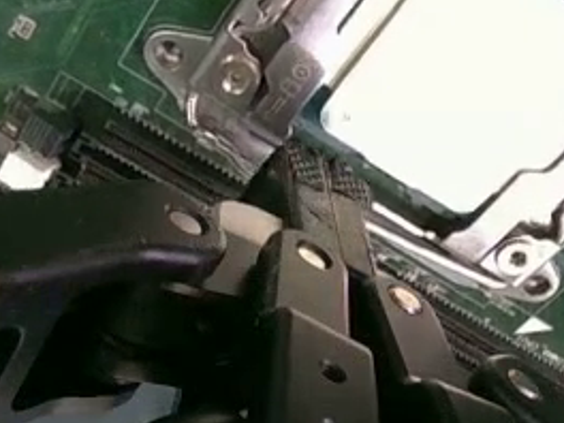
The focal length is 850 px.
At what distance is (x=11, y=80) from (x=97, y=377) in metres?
0.08

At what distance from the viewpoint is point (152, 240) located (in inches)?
4.05

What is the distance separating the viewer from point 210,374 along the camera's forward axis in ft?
0.36

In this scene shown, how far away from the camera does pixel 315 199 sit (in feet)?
0.47

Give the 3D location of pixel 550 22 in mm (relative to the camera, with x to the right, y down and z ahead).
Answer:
(46, -32, 148)

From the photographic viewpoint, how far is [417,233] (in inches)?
6.96

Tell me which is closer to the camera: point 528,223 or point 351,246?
point 351,246

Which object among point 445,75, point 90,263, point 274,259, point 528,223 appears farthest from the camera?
point 528,223

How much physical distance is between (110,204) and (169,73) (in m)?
0.06

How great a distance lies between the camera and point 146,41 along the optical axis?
15.9 cm

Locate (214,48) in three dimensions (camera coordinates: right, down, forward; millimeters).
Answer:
(-12, -30, 155)

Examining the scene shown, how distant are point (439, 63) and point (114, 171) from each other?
2.59 inches

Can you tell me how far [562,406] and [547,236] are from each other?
2.56 inches

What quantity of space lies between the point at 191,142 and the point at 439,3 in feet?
0.18

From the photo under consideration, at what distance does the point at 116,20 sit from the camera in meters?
0.16

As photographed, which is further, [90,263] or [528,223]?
[528,223]

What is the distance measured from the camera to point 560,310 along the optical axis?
19.2 cm

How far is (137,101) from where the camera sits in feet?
0.55

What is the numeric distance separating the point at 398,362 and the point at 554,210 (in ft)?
0.26

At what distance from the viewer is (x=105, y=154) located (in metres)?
0.17

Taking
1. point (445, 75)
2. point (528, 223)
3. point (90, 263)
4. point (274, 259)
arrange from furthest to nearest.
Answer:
1. point (528, 223)
2. point (445, 75)
3. point (274, 259)
4. point (90, 263)

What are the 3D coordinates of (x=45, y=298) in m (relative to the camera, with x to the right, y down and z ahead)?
(-0.026, 0.009, 0.090)

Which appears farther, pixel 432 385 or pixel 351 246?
pixel 351 246
